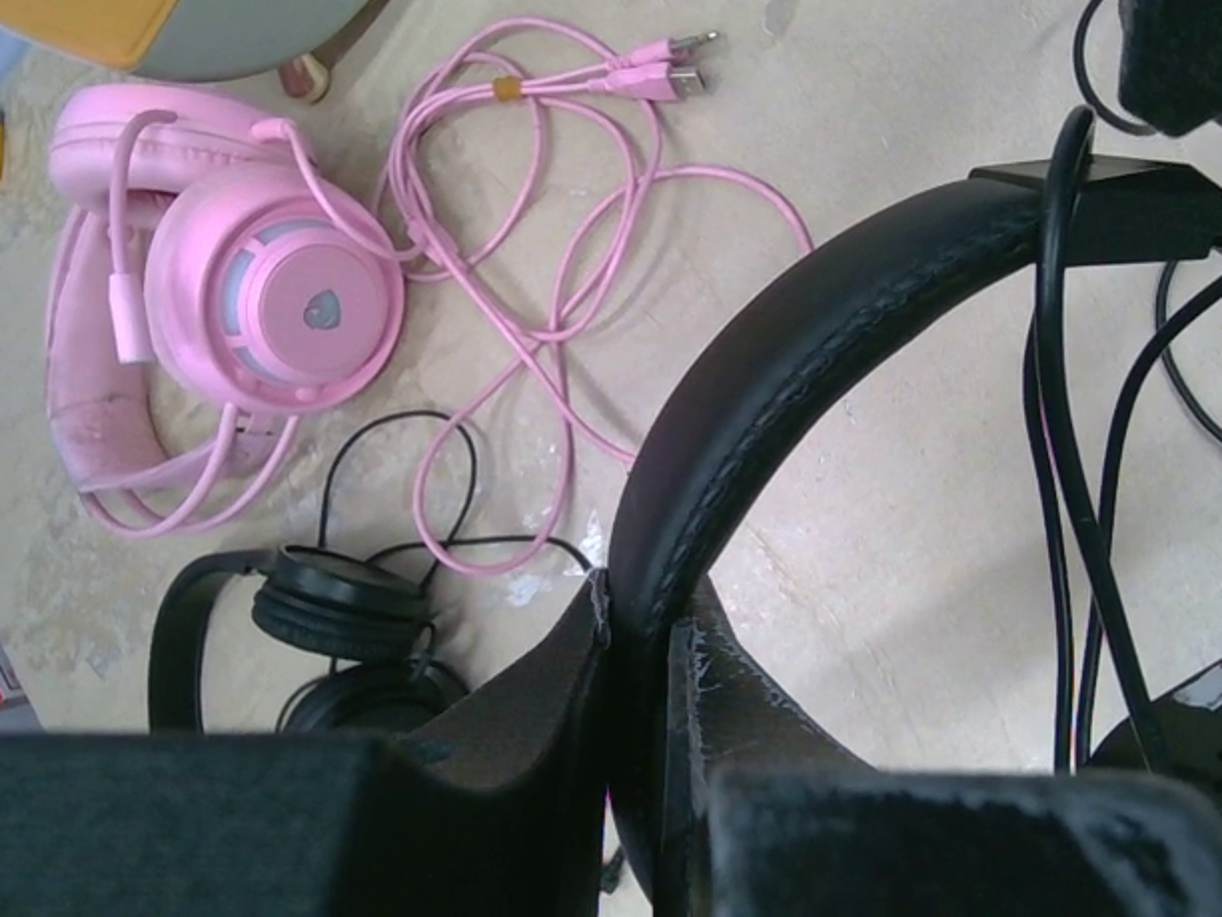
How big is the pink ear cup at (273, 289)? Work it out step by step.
Real size ≈ 8.4 cm
Edges: (184, 383), (332, 228)
Apparent size = √((332 − 184)² + (383 − 228)²) = 214 px
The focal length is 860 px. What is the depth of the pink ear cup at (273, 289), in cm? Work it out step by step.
Depth = focal length × real size / apparent size = 860 × 8.4 / 214 = 33.8 cm
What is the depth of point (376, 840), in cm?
3.3
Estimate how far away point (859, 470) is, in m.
0.340
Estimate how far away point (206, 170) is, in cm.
34.3
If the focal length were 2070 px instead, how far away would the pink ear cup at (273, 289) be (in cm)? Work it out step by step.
Depth = focal length × real size / apparent size = 2070 × 8.4 / 214 = 81.3 cm
